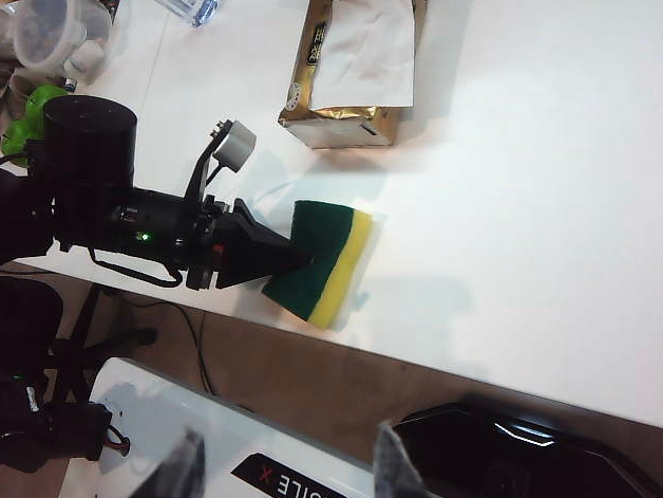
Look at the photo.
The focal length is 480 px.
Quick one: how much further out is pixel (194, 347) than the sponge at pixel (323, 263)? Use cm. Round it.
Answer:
about 133 centimeters
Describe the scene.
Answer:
A black robot arm reaches over a white table and touches a green and yellow sponge. A gold pack of tissues sits nearby, with a clear plastic container and some green items at the table's far corner. Below the table edge there is a brown floor and part of a white robot base with lettering on it.
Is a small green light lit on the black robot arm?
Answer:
Yes, a small green light is glowing on the arm.
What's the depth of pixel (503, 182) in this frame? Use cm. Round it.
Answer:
about 35 centimeters
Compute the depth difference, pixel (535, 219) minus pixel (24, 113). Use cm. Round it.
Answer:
about -51 centimeters
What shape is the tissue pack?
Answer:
Roughly a rectangular box.
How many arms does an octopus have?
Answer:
An octopus has eight arms.
